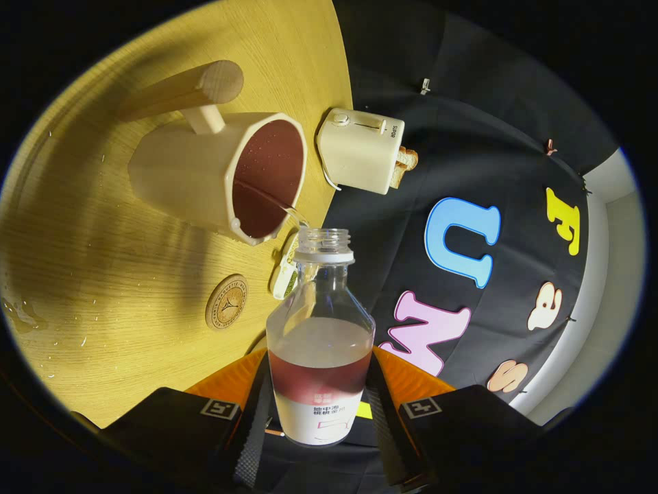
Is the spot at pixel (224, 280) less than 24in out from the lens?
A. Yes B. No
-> A
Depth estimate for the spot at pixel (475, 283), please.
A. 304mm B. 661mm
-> B
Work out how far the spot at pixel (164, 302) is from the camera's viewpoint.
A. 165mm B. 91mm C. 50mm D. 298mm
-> A
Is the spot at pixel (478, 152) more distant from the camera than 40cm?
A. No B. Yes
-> B
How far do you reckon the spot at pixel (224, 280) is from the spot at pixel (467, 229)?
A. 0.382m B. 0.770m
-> B
